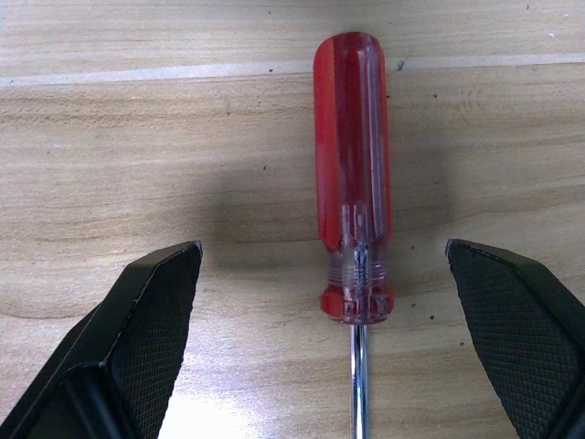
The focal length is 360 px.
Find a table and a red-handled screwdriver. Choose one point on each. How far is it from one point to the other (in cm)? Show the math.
Table: pixel (137, 137), depth ≈ 11.9 cm
Red-handled screwdriver: pixel (356, 209), depth ≈ 10.4 cm
Offset across the image ≈ 7.4 cm
Depth offset = 11.9 - 10.4 = 1.5 cm
Distance = √(offset across the image² + depth offset²) = √(7.4² + 1.5²) = 7.6 cm
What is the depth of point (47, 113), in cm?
11.7
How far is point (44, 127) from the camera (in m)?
0.117
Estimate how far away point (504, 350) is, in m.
0.076
